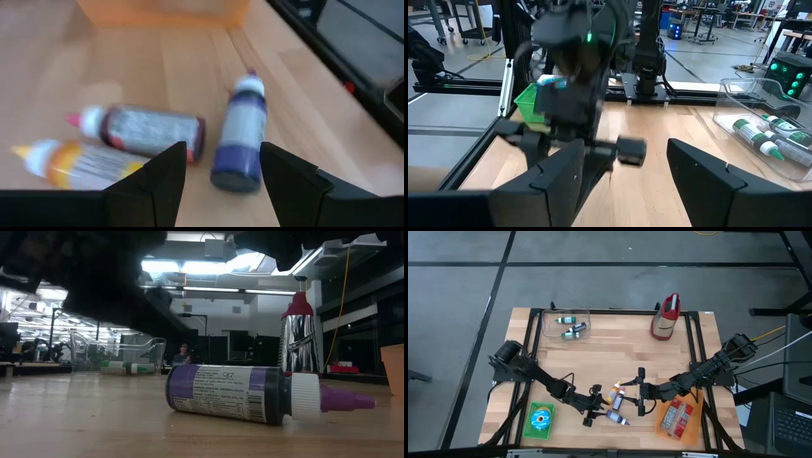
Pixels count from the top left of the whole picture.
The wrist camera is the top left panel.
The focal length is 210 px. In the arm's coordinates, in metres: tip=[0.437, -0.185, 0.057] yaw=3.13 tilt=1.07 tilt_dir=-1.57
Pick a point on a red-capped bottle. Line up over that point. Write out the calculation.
Red-capped bottle: at (136, 128)
Going straight down, the gripper lands at: (220, 181)
Error right in the image ≈ -0.062 m
Error up in the image ≈ 0.037 m
Image right, in the arm's axes = (cos(yaw), sin(yaw)) = (cos(3.13), sin(3.13)) = (-1.000, 0.012)
Image up, in the arm's axes = (-sin(yaw), cos(yaw)) = (-0.012, -1.000)
Move = error right * image right + error up * image up = -0.062 * (-1.000, 0.012) + 0.037 * (-0.012, -1.000) = (0.062, -0.038) m
Target = tip + move = (0.437, -0.185) + (0.062, -0.038) = (0.499, -0.223) m
Distance to move = sqrt(0.062^2 + (-0.038)^2) = 0.073 m
Lined up to begin with (within 0.02 m)? 0.073 >= 0.02, so no
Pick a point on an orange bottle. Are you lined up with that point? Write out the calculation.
Orange bottle: at (70, 163)
Going straight down, the gripper lands at: (220, 181)
Error right in the image ≈ -0.102 m
Error up in the image ≈ 0.009 m
Image right, in the arm's axes = (cos(yaw), sin(yaw)) = (cos(3.13), sin(3.13)) = (-1.000, 0.012)
Image up, in the arm's axes = (-sin(yaw), cos(yaw)) = (-0.012, -1.000)
Move = error right * image right + error up * image up = -0.102 * (-1.000, 0.012) + 0.009 * (-0.012, -1.000) = (0.102, -0.010) m
Target = tip + move = (0.437, -0.185) + (0.102, -0.010) = (0.539, -0.195) m
Distance to move = sqrt(0.102^2 + (-0.010)^2) = 0.102 m
Lined up (within 0.02 m)? 0.102 >= 0.02, so no
